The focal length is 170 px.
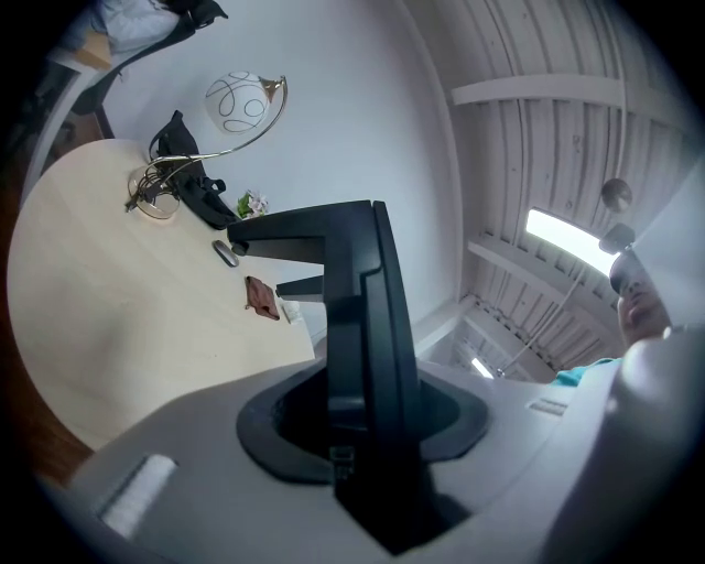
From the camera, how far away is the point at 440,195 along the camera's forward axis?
151.7cm

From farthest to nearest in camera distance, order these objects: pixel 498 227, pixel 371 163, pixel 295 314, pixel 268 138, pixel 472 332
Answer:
1. pixel 472 332
2. pixel 498 227
3. pixel 371 163
4. pixel 268 138
5. pixel 295 314

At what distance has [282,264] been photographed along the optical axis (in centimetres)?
130.9

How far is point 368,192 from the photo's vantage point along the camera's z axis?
4.171ft

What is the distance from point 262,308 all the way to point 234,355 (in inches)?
8.75

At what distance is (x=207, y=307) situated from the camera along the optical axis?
0.295 metres

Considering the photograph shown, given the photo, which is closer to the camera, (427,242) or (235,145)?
(235,145)

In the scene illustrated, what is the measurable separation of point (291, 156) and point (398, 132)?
0.866 m

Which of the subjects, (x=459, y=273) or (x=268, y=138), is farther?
(x=459, y=273)

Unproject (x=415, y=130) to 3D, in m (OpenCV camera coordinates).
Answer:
(0.505, -1.279, 1.086)

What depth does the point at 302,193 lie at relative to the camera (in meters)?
1.099

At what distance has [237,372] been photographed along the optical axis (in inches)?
10.98

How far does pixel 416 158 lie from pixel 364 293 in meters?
1.677

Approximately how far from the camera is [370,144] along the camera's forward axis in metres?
1.064

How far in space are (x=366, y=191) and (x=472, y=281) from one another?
7.298 feet

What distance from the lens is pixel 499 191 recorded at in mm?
1317

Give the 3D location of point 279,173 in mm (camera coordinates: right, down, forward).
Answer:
(-529, -734, 965)

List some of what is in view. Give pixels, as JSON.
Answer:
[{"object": "telephone", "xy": [368, 320]}]
